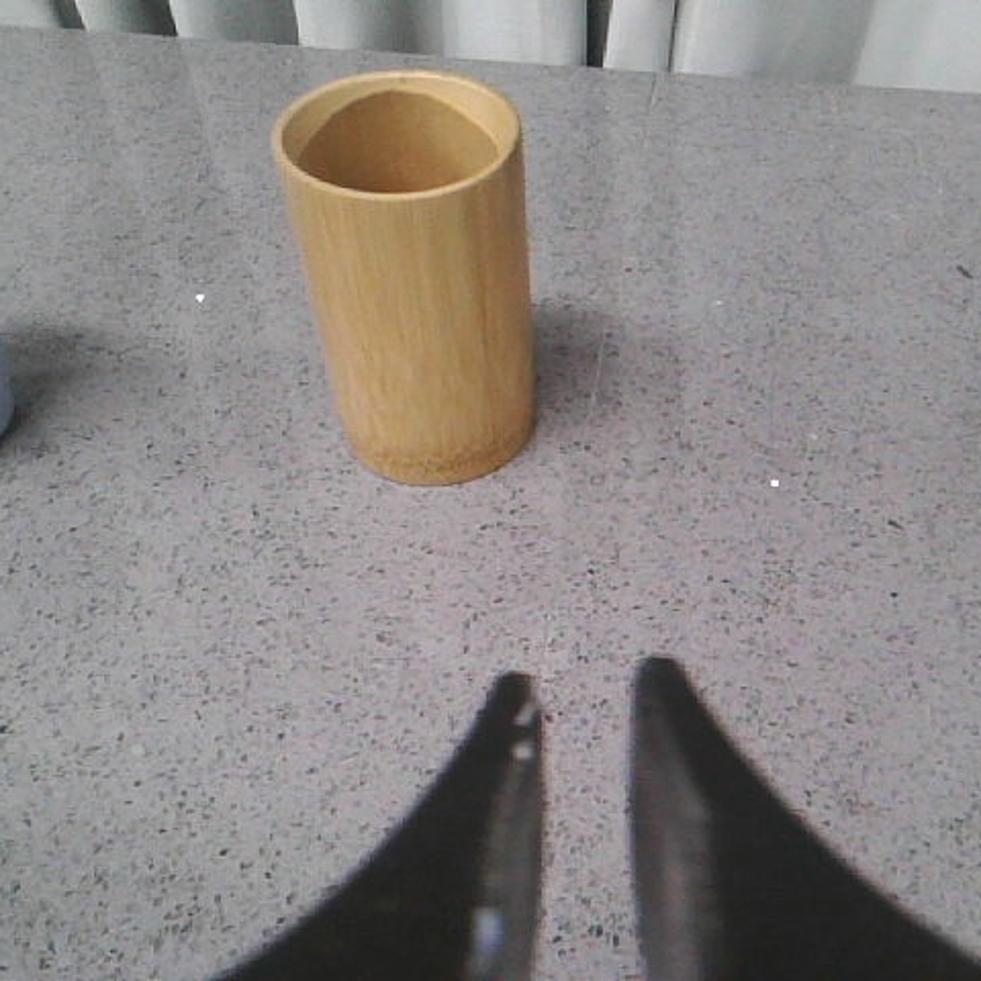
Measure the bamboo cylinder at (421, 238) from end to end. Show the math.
Physical span ~ 14.8 cm
Endpoints: (381, 74), (480, 475)
Span in the image = sqrt((480 - 381)**2 + (475 - 74)**2) = 413 px
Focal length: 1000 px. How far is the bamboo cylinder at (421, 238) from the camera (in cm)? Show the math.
Depth = focal length * physical span / span in the image = 1000 * 14.8 / 413 = 35.8 cm
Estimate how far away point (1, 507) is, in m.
0.38
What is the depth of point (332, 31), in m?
0.65
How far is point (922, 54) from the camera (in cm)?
63.7
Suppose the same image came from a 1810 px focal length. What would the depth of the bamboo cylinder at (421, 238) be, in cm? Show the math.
Depth = focal length * physical span / span in the image = 1810 * 14.8 / 413 = 64.9 cm
